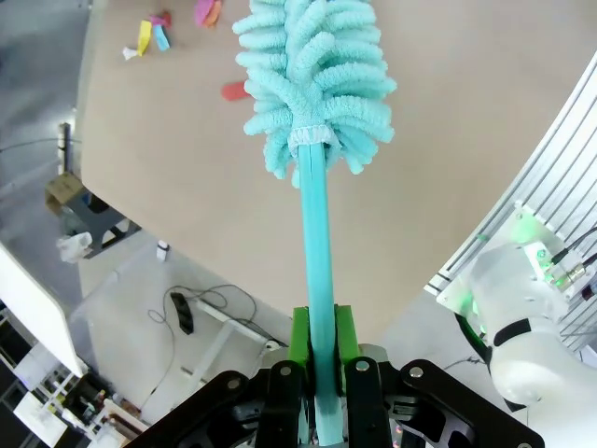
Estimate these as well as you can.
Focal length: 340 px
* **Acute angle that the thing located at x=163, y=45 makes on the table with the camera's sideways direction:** 72°
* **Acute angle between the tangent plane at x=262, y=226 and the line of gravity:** 90°
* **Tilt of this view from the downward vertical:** 35°
